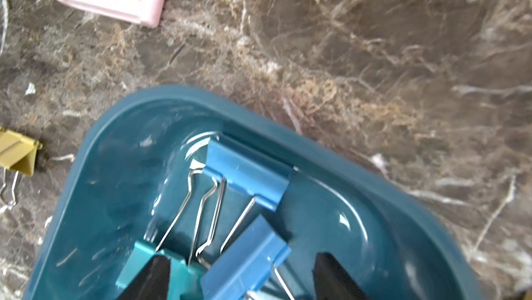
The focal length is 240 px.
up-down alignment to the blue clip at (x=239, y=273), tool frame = down: 40 mm
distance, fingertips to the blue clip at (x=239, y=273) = 48 mm
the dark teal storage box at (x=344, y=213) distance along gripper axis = 45 mm
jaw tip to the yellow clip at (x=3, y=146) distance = 212 mm
